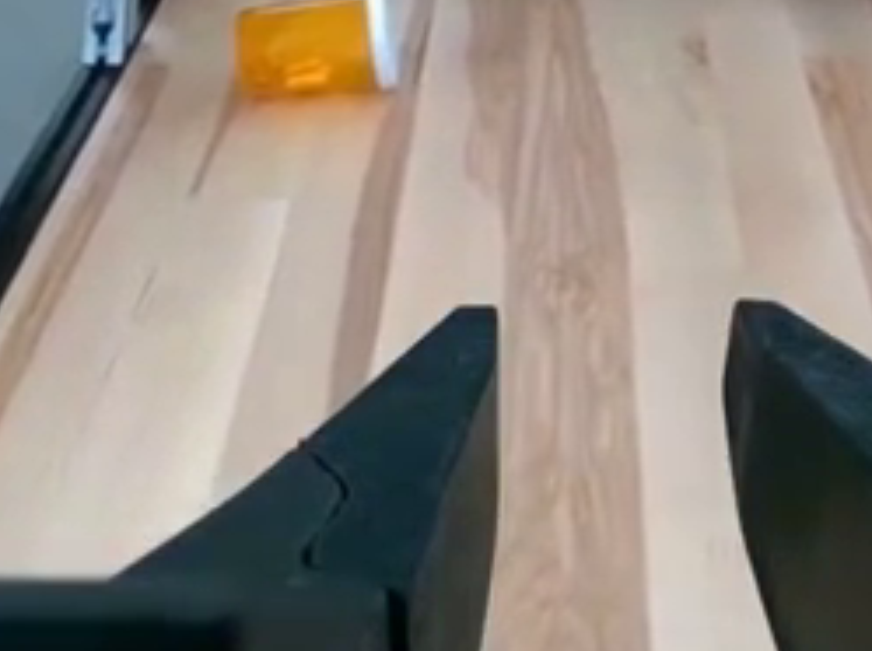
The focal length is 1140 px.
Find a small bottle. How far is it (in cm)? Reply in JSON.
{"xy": [320, 47], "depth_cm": 50.3}
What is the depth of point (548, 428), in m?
0.370
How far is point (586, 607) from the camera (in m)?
0.320
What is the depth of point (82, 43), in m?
0.557
